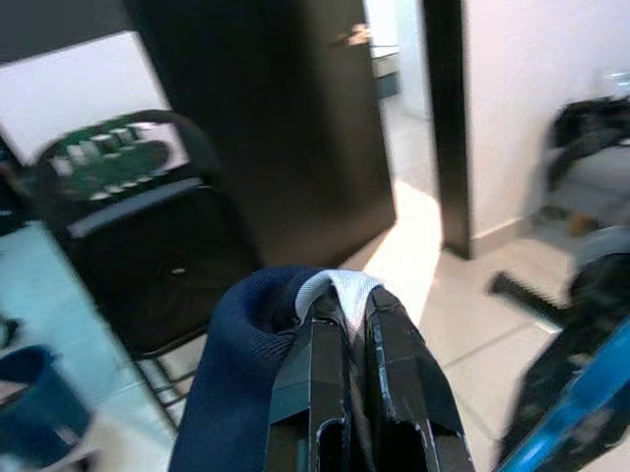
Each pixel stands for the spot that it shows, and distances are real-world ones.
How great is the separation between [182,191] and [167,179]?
50 mm

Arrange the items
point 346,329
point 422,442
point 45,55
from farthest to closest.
point 45,55, point 346,329, point 422,442

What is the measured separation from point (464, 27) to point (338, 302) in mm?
1151

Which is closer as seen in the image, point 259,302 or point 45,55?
point 259,302

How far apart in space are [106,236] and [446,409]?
0.937 meters

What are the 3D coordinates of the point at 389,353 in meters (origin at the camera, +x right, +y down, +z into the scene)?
(0.014, 0.022, 0.075)

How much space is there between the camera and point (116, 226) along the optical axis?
0.877 meters

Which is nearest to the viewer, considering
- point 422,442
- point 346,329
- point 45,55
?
point 422,442

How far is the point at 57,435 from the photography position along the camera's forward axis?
1.017 metres

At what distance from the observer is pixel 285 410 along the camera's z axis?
0.068 meters

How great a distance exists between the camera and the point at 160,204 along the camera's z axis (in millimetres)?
913

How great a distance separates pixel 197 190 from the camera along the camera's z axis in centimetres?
94.7

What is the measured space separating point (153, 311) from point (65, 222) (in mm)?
272

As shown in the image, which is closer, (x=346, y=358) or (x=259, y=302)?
(x=346, y=358)

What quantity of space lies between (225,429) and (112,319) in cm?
89.2

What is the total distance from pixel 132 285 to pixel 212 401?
87.3cm

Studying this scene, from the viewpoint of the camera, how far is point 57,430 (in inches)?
40.15

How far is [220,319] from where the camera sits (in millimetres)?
115

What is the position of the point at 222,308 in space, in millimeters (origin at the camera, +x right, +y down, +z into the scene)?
(-27, 21, 118)

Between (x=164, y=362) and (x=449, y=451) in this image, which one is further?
(x=164, y=362)

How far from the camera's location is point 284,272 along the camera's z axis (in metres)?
0.119

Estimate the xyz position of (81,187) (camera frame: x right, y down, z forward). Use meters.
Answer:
(-0.507, -0.107, 0.858)

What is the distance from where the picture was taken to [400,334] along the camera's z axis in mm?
80
